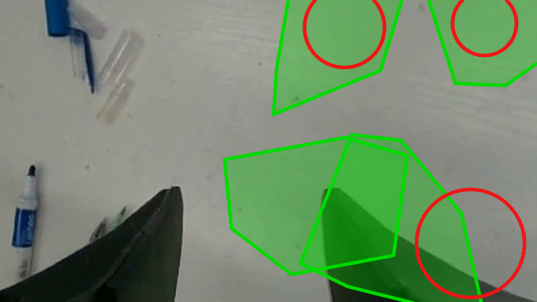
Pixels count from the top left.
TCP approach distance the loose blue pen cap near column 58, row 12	8.3 inches
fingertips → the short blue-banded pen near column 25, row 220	11.2 inches
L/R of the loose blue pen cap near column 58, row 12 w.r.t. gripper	left
